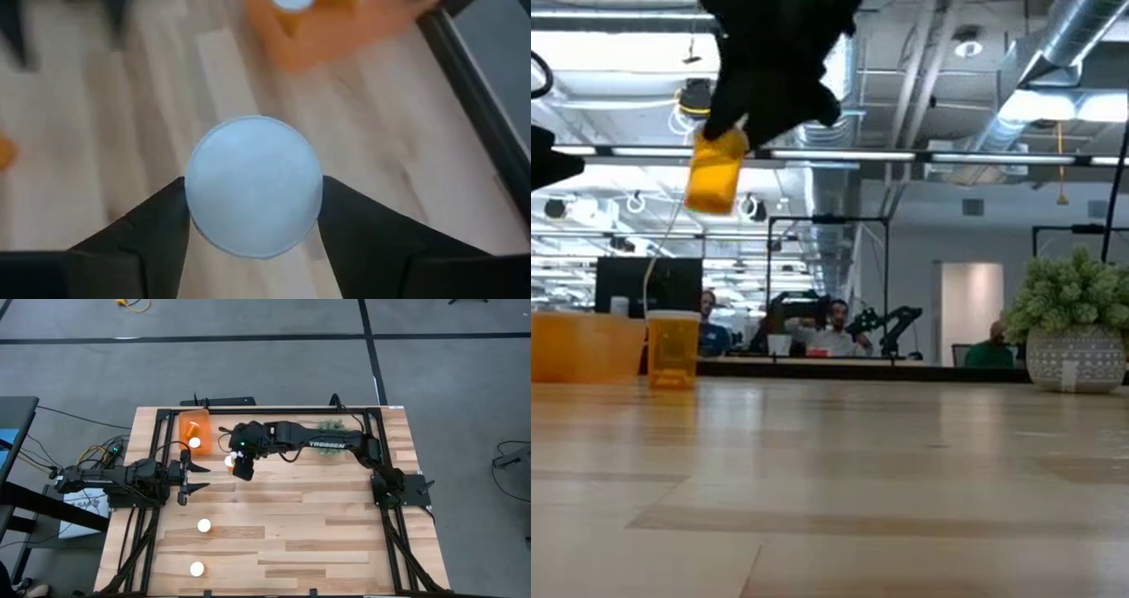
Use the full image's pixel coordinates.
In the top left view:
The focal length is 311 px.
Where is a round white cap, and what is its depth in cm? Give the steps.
Pixel: (253, 184)
Edges: (247, 257), (260, 116)
Apparent size = sqrt((260 - 247)^2 + (257 - 116)^2) = 142 px
Physical size ≈ 4.5 cm
Distance from the camera = focal length * physical size / apparent size = 311 * 4.5 / 142 = 9.9 cm
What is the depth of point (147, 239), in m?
0.063
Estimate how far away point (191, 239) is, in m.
0.296
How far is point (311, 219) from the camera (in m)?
0.097
